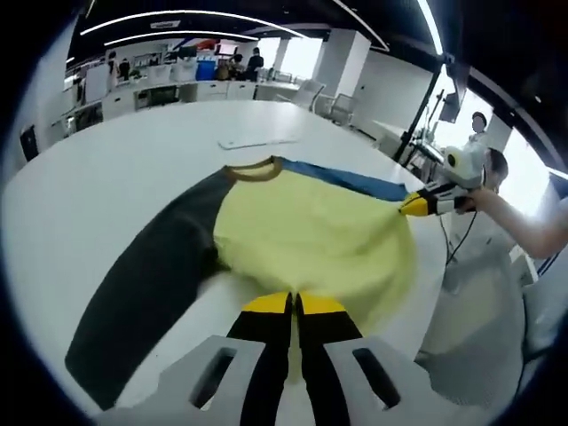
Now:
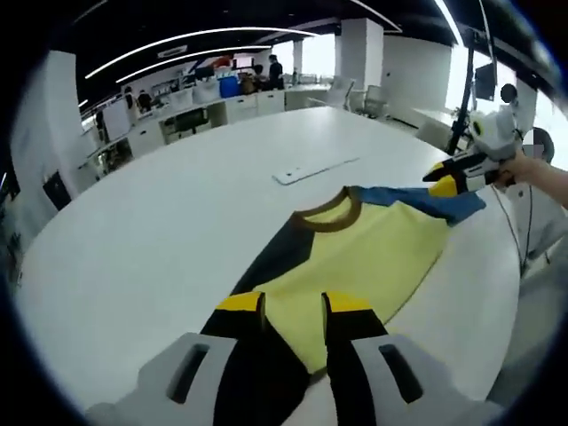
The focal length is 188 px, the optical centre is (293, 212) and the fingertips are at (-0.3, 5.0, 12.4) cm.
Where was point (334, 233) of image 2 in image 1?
[251, 183]
